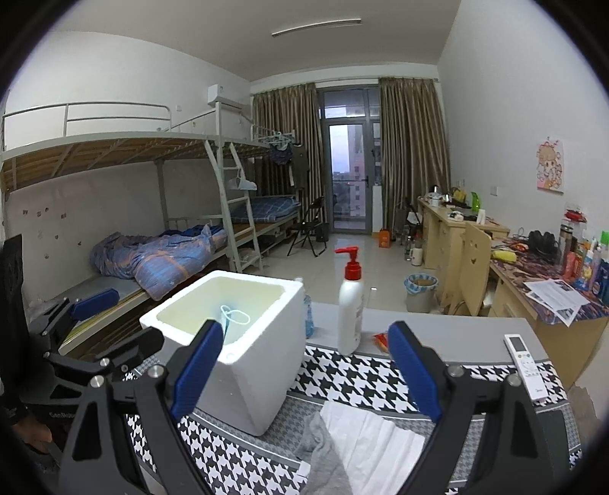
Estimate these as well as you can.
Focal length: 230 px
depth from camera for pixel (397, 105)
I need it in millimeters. The depth is 2833 mm.
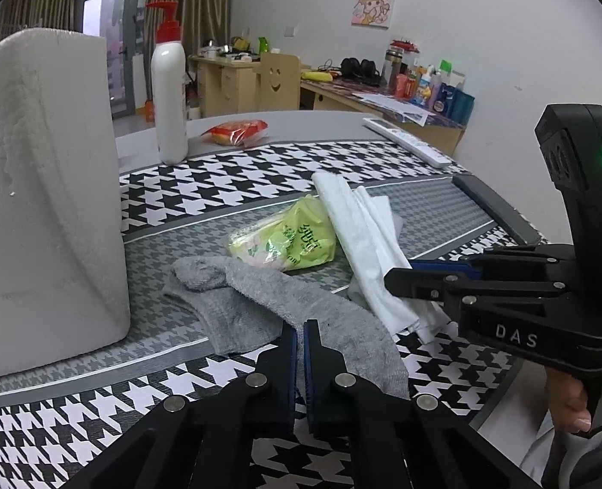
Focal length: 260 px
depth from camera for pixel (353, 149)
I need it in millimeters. The depth is 362 mm.
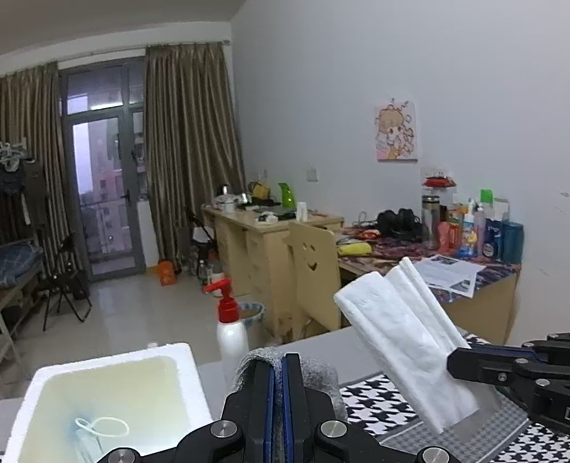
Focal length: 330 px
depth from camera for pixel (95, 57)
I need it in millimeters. The depth is 3011 mm.
